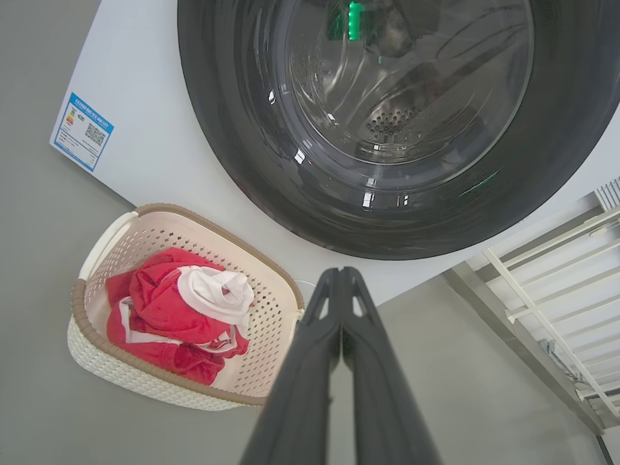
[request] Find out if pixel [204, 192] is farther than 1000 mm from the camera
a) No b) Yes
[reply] a
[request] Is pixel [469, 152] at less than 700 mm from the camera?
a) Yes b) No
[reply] a
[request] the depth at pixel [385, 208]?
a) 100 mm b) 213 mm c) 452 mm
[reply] c
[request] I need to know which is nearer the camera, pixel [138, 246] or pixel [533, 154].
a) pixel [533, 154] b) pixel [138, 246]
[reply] a
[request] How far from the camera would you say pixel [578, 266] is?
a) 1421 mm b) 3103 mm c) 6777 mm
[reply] a
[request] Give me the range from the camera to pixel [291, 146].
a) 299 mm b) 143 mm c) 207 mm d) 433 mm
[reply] d
